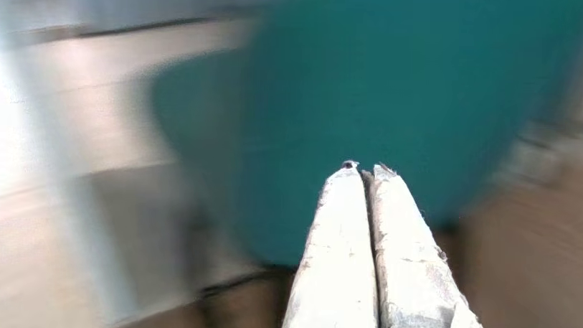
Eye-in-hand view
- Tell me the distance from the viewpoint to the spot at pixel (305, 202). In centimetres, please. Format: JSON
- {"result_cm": 37.4}
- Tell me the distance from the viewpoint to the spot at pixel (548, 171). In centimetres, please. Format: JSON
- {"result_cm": 146.5}
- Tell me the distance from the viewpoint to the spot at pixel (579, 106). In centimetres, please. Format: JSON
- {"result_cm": 151.4}
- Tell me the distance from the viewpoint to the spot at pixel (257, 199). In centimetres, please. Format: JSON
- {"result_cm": 37.0}
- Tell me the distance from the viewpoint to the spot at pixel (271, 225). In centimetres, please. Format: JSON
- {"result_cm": 39.1}
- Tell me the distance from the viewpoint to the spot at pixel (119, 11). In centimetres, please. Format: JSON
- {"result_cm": 234.4}
